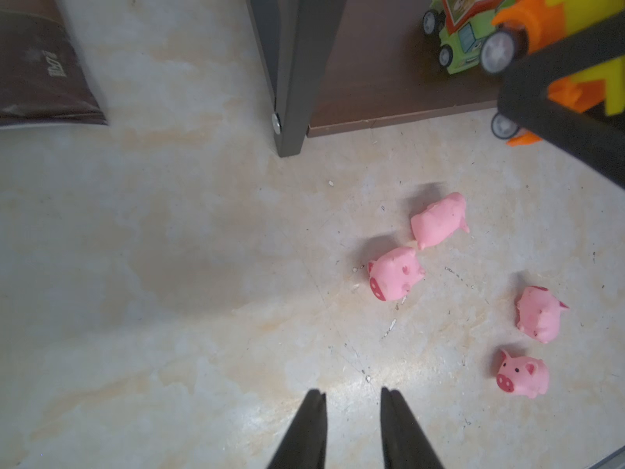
The pig at [440, 220] is positioned to the gripper's right.
Relative to where the jaws point in the wrist view, the pig at [440, 220] is 15 mm up.
Depth-wise, along the approach, the pig at [440, 220] lies in front of the fingers by 116 mm.
